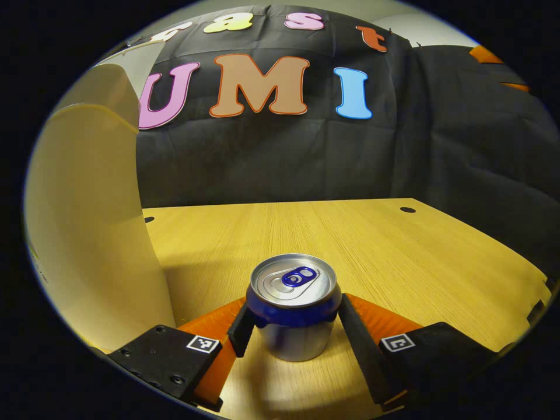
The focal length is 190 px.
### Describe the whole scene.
A gripper with black and orange fingers is around a silver and blue can at a light wooden table. Behind the table hangs a dark cloth with large colourful letters on it. A pale, curved-looking surface stands at the left, and the view is rounded by a fisheye lens.

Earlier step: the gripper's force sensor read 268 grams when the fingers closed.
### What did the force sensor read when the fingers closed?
268 grams

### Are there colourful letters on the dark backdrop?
Yes, there are.

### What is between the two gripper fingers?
A drinks can

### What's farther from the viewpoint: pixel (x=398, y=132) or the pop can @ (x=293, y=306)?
Pixel (x=398, y=132) is the farther one.

